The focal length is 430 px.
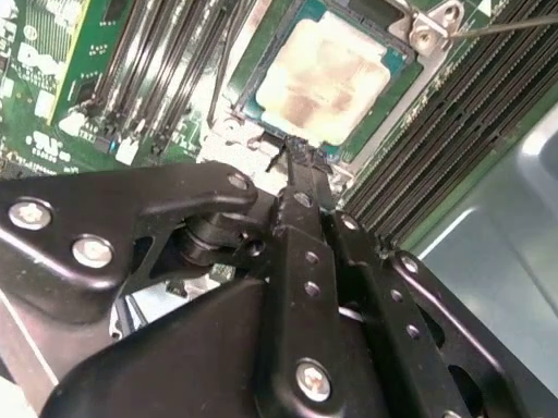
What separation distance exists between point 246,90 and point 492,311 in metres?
0.13

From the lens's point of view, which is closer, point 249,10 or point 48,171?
point 249,10

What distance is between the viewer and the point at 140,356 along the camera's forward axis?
0.06 m

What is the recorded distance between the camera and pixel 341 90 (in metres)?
0.17

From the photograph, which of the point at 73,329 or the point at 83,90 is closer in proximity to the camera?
the point at 73,329

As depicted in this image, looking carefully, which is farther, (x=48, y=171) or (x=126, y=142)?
(x=48, y=171)

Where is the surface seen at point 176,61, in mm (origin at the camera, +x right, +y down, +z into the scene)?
(-41, -59, 170)

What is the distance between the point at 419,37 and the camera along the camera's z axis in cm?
16.1

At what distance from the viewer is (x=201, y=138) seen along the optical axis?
191 millimetres

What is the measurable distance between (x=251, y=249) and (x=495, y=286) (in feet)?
0.37

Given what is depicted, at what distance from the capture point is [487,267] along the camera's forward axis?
7.16 inches

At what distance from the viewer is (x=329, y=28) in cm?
15.8

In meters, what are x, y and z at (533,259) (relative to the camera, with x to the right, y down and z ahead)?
(0.095, 0.019, 0.164)

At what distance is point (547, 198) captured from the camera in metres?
0.17

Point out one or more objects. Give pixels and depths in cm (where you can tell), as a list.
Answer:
- thin wire lever (538, 22)
- cpu (341, 72): 16.7 cm

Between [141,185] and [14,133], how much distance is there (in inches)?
5.41

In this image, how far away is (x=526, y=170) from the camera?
0.18m

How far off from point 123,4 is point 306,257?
0.12 meters
